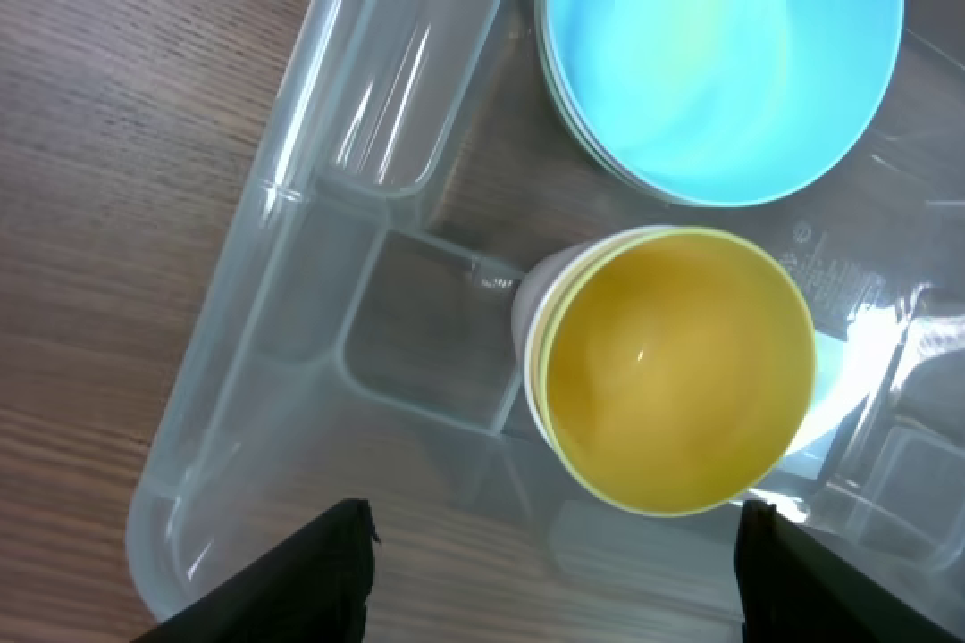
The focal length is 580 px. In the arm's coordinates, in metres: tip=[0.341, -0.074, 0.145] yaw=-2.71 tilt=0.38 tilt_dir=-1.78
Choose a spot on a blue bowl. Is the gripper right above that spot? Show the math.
Blue bowl: at (726, 90)
Going straight down, the gripper lands at: (472, 347)
Gap right in the picture ≈ 0.100 m
Gap up in the picture ≈ 0.105 m
Picture right, in the arm's axes = (cos(yaw), sin(yaw)) = (cos(-2.71), sin(-2.71)) = (-0.908, -0.418)
Picture up, in the arm's axes = (-sin(yaw), cos(yaw)) = (0.418, -0.908)
Move = gap right × picture right + gap up × picture up = 0.100 × (-0.908, -0.418) + 0.105 × (0.418, -0.908) = (-0.047, -0.137) m
New position = tip + move = (0.341, -0.074) + (-0.047, -0.137) = (0.294, -0.211) m
Distance to move = √((-0.047)² + (-0.137)²) = 0.145 m
Lined up (within 0.02 m)? 0.145 ≥ 0.02, so no
